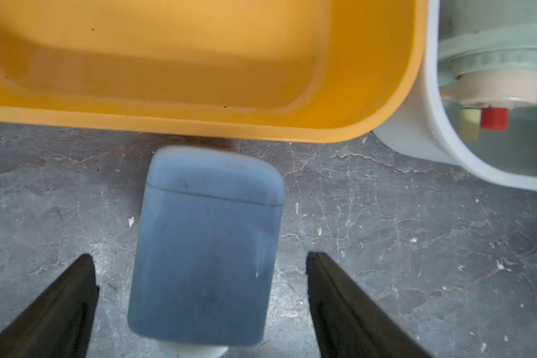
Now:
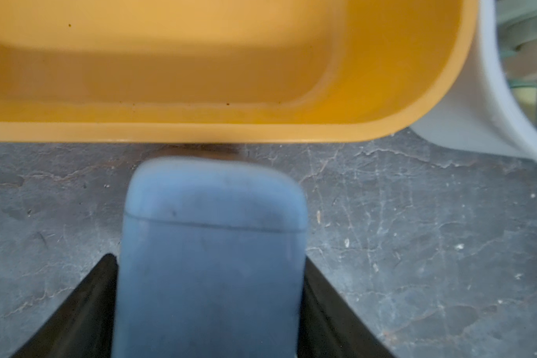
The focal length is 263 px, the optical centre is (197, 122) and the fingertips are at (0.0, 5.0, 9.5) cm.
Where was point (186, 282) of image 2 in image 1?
[190, 238]
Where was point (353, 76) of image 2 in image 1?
[332, 90]
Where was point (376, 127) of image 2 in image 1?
[345, 132]
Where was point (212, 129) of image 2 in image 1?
[212, 125]
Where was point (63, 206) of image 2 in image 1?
[78, 186]
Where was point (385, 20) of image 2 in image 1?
[358, 46]
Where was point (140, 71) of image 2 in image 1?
[152, 73]
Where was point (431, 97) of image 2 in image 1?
[387, 110]
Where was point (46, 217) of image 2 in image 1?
[63, 195]
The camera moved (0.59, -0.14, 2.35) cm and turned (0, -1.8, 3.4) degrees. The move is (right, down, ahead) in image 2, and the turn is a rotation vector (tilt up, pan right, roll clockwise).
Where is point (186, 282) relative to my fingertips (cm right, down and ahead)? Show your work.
In image 1: (190, 238)
Lens distortion: small
Corrected for the turn = (190, 238) rotated by (0, 1.8, -3.4) degrees = (205, 238)
Disparity in y = 238 − 282 = -44 px
Pixels from centre = 238 − 122 = 116 px
Depth = (focal length × move down − pixels from centre × move ahead) ÷ disparity = (263 × (-0.14) − 116 × 2.35) ÷ (-44) = (-36.82 − 272.6) ÷ (-44) = -309.42 ÷ (-44) = 7.0 cm
Right of the camera ≈ -0.3 cm
Down from the camera ≈ 4.0 cm
From the fingertips = (right, down, depth) − fingertips = (-0.3, 4.0, 7.0) − (0.0, 5.0, 9.5) = (-0.3, -1.0, -2.5) cm
Between the fingers? no
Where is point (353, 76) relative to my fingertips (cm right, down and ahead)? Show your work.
In image 1: (332, 90)
Lens distortion: small
Corrected for the turn = (332, 90) rotated by (0, 1.8, -3.4) degrees = (340, 81)
Disparity in x = 340 − 353 = -13 px
Pixels from centre = 340 − 197 = 143 px
Depth = (focal length × move right − pixels from centre × move ahead) ÷ disparity = (263 × 0.59 − 143 × 2.35) ÷ (-13) = (155.17 − 336.05) ÷ (-13) = -180.88 ÷ (-13) = 13.9 cm
Right of the camera = (x − centre x) × depth ÷ focal length = (353 − 197) × 13.9 ÷ 263 = 8.2 cm
Down from the camera = (y − centre y) × depth ÷ focal length = (76 − 122) × 13.9 ÷ 263 = -2.4 cm
From the fingertips = (right, down, depth) − fingertips = (8.2, -2.4, 13.9) − (0.0, 5.0, 9.5) = (8.2, -7.4, 4.4) cm
Between the fingers? no
